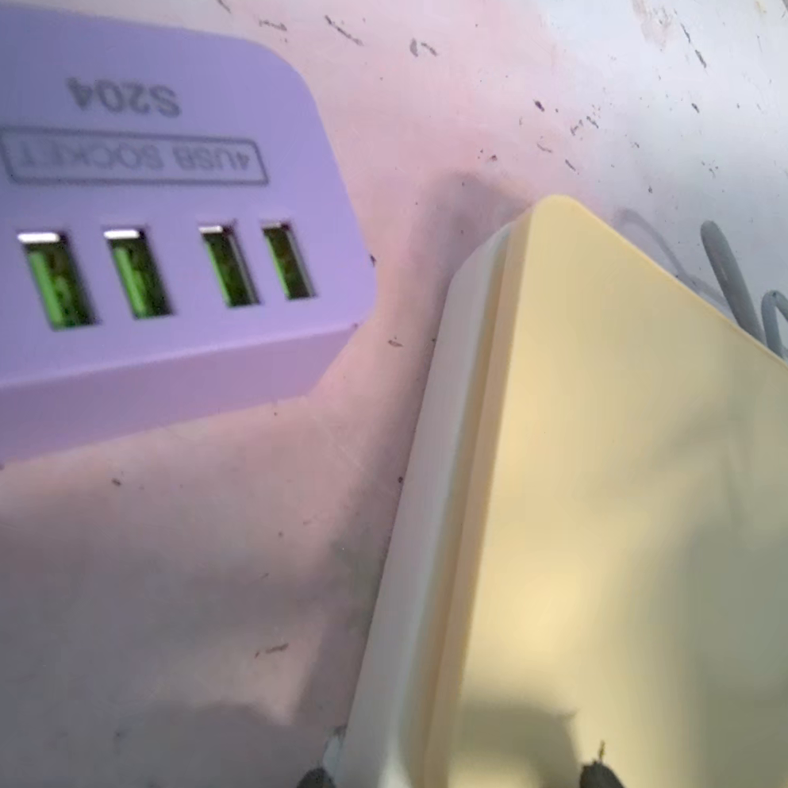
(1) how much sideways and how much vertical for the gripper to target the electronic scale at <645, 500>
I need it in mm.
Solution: Move the gripper 43 millimetres right and 28 millimetres up.
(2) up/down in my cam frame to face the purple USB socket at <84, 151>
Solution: Up, in the camera frame.
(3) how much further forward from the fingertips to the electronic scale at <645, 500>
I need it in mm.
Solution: Still 43 millimetres.
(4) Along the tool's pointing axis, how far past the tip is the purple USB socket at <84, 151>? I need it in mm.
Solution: 23 millimetres or so.
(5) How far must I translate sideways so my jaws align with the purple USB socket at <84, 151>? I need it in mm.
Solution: Close to 52 millimetres left.
